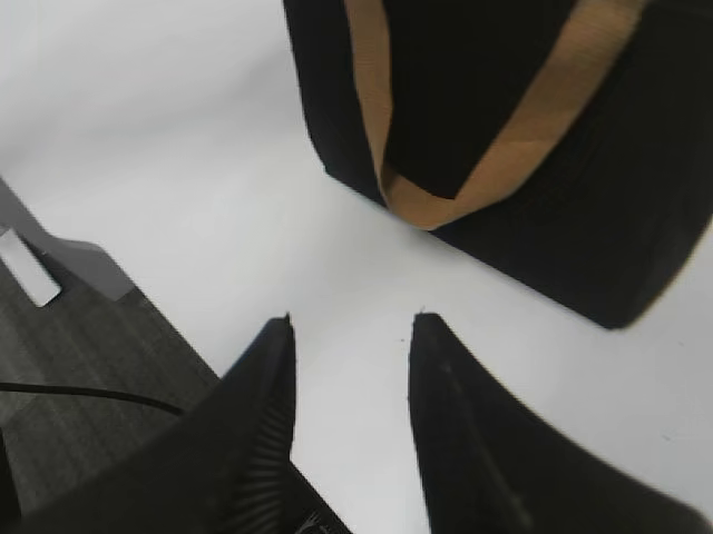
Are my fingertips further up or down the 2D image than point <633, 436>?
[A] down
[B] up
B

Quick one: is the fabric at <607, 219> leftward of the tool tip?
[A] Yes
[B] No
B

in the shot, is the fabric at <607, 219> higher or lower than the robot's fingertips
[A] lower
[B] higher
B

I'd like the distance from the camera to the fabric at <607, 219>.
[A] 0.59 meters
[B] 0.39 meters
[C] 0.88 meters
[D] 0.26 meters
D

